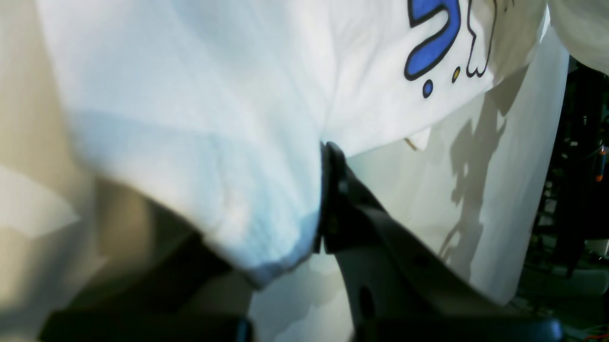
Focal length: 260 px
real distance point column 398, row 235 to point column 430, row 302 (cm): 2
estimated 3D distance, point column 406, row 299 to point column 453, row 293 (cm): 1
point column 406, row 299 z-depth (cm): 6
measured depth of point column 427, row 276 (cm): 6
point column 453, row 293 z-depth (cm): 6
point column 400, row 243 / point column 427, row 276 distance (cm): 1
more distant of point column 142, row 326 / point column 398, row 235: point column 398, row 235
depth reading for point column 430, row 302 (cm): 5
